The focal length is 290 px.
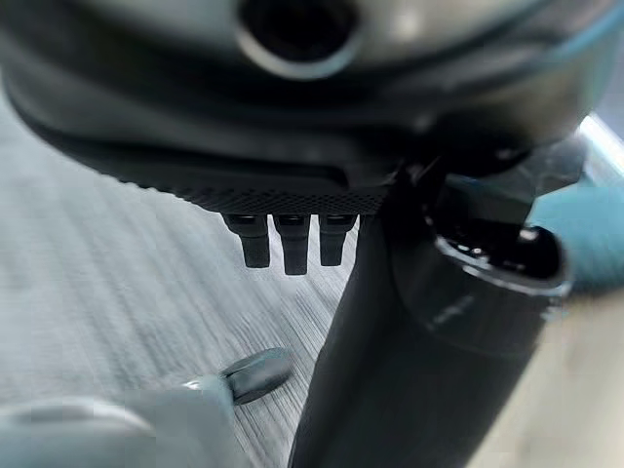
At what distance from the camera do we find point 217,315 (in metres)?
0.578

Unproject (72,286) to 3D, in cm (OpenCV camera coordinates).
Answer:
(-46.9, 7.6, 54.6)

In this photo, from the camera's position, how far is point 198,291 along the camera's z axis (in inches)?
23.14

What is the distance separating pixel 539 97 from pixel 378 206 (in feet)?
0.129

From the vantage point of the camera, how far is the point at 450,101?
0.173ft

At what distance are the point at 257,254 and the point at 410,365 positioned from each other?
10.3 cm

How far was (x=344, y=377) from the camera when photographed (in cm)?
8.5

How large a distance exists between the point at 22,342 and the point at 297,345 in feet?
1.531

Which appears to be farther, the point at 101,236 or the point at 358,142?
the point at 101,236

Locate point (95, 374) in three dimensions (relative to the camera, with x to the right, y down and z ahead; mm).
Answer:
(-393, 221, 502)

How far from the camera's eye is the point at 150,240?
0.604 m

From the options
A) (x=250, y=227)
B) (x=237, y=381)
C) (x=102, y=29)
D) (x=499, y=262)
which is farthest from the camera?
(x=237, y=381)

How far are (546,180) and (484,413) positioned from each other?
0.059m

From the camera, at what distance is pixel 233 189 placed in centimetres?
7.2

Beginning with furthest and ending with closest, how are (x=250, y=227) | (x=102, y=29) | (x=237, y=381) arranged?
(x=237, y=381) > (x=250, y=227) > (x=102, y=29)

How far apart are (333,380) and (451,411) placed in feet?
0.108

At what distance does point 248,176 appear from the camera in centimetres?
6.6

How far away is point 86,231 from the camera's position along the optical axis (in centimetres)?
58.7

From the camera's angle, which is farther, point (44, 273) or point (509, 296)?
point (44, 273)

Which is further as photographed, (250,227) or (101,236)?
(101,236)

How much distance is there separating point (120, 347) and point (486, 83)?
25.57 inches

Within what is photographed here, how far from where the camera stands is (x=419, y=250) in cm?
6.6

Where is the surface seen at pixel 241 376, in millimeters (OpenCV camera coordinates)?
(-135, 209, 470)
